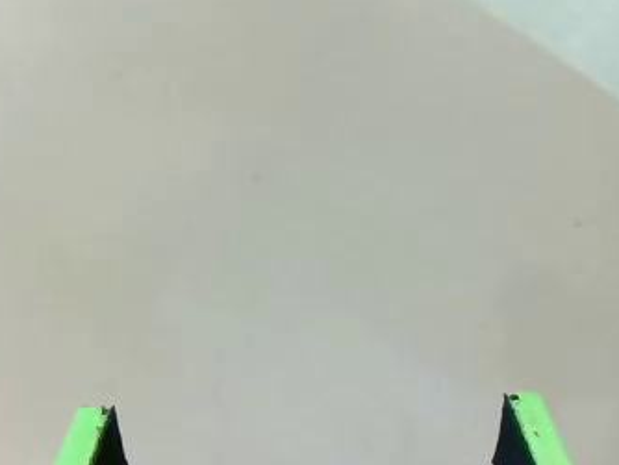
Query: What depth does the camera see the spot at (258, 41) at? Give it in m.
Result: Somewhere near 0.477 m.
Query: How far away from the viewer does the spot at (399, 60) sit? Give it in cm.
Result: It's about 45.3 cm away.
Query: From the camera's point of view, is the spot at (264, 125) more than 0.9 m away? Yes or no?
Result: No.
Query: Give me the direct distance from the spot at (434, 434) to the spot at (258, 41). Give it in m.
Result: Best guess: 0.299 m.
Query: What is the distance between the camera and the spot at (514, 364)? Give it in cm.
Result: About 34.9 cm from the camera.
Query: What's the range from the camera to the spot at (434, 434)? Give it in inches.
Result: Roughly 13.3 in.
